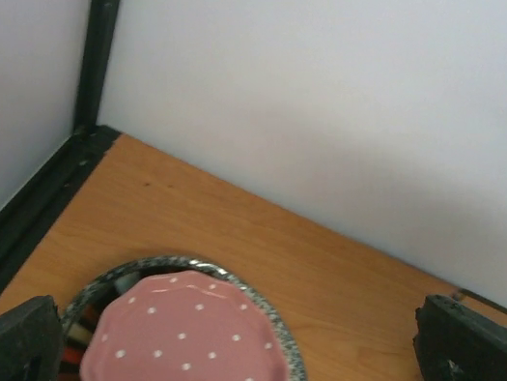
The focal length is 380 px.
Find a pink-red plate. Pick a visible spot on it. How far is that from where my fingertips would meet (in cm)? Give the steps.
Where the fingertips would meet: at (236, 319), depth ≈ 9.5 cm
Pink-red plate: at (183, 343), depth ≈ 37.3 cm
Forward = object depth - fingertip depth = 37.3 - 9.5 = 27.8 cm
Right of the fingertips ≈ -4.8 cm
Down from the fingertips ≈ 12.6 cm
Distance = √(forward² + right² + down²) = √(27.8² + (-4.8)² + 12.6²) = 30.9 cm
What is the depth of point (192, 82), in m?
0.53
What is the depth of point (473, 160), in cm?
51.1
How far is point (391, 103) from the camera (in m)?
0.48
